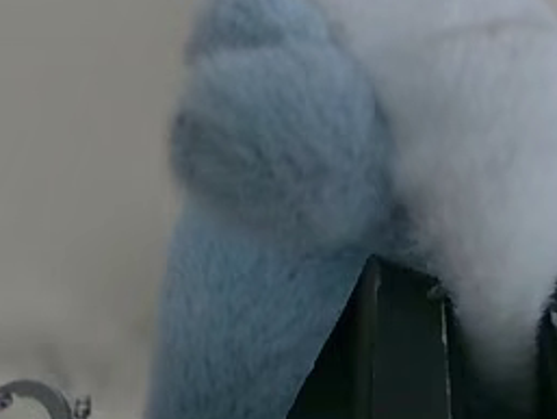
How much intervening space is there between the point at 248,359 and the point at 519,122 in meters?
0.036

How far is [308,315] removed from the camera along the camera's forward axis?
0.082m

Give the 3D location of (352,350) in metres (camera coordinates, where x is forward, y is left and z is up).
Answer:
(0.069, -0.006, -0.011)

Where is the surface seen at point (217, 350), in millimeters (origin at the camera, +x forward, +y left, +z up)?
(89, 6, -14)

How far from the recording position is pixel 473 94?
73 mm

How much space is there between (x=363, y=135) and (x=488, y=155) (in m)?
0.011

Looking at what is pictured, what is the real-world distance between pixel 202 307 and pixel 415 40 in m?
0.034

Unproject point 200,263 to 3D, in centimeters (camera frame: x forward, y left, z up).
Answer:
(8.8, 0.8, -0.5)

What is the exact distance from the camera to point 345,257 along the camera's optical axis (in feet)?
0.258

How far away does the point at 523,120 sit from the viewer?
7.2 cm

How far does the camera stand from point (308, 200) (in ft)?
0.250

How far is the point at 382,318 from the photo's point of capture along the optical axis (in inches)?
2.71

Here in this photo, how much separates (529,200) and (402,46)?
0.019m

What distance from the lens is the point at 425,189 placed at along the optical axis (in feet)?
0.239

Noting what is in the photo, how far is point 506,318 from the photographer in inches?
2.77

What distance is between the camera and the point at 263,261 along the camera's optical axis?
8.3 centimetres
